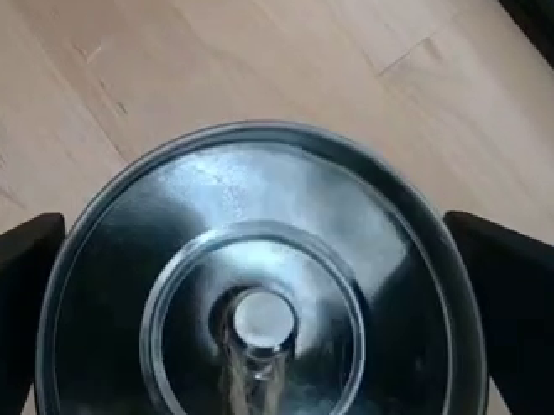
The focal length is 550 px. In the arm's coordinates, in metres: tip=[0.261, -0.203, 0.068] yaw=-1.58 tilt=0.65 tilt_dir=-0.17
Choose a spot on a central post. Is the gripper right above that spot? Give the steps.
Central post: pixel (257, 323)
Going straight down, the gripper lands at: (251, 235)
Gap right in the picture ~ -0.006 m
Gap up in the picture ~ -0.016 m
Picture right, in the arm's axes = (cos(yaw), sin(yaw)) = (cos(-1.58), sin(-1.58)) = (-0.009, -1.000)
Picture up, in the arm's axes = (-sin(yaw), cos(yaw)) = (1.000, -0.009)
Move = gap right * picture right + gap up * picture up = -0.006 * (-0.009, -1.000) + (-0.016) * (1.000, -0.009) = (-0.016, 0.006) m
Goal = tip + move = (0.261, -0.203) + (-0.016, 0.006) = (0.245, -0.197) m
Distance to move = sqrt((-0.016)**2 + 0.006**2) = 0.017 m
Lined up (within 0.02 m)? 0.017 < 0.02, so yes
